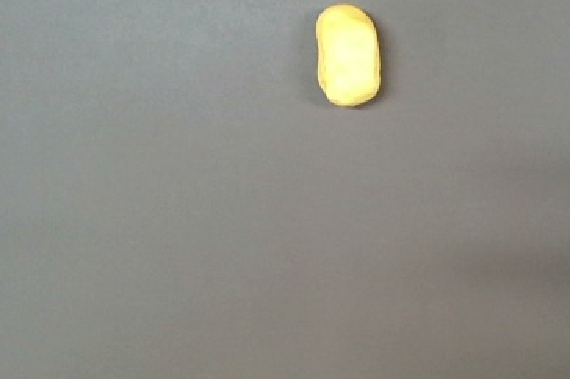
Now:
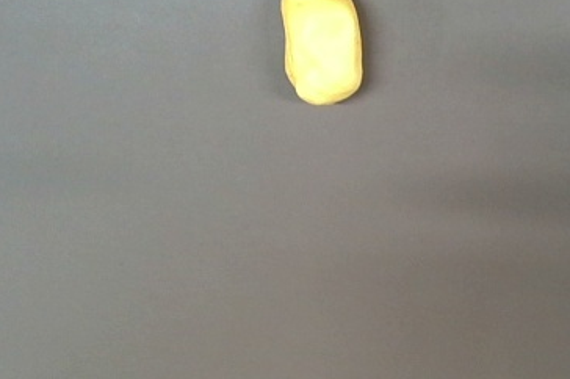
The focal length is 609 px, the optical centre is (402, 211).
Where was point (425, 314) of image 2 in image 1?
[428, 294]
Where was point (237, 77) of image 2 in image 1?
[276, 86]
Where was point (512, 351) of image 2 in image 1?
[505, 330]
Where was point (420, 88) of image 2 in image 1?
[426, 97]
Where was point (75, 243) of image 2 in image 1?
[130, 227]
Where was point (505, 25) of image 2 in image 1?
[495, 47]
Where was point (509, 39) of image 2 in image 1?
[499, 58]
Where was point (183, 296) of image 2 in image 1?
[220, 276]
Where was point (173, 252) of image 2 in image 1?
[213, 236]
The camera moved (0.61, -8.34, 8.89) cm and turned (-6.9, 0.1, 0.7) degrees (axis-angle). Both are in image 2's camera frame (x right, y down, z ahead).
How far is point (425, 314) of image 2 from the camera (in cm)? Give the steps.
Match in image 1: (428, 294)
Lens distortion: small
Corrected for the turn = (428, 294) rotated by (6.9, -0.1, -0.7) degrees = (427, 220)
Parallax in y = 220 - 314 = -94 px
Pixels from centre = 220 - 211 = 9 px
Depth = (focal length · move down - pixels from centre · move ahead) / parallax = (609 · (-8.34) - 9 · 8.89) / (-94) = (-5079.06 - 80.01) / (-94) = -5159.07 / (-94) = 54.9 cm
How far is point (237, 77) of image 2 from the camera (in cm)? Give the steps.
Match in image 1: (276, 86)
Lens distortion: small
Corrected for the turn = (276, 86) rotated by (6.9, -0.1, -0.7) degrees = (269, 9)
Parallax in y = 9 - 77 = -68 px
Pixels from centre = 9 - 211 = -202 px
Depth = (focal length · move down - pixels from centre · move ahead) / parallax = (609 · (-8.34) - (-202) · 8.89) / (-68) = (-5079.06 - (-1795.78)) / (-68) = -3283.28 / (-68) = 48.3 cm
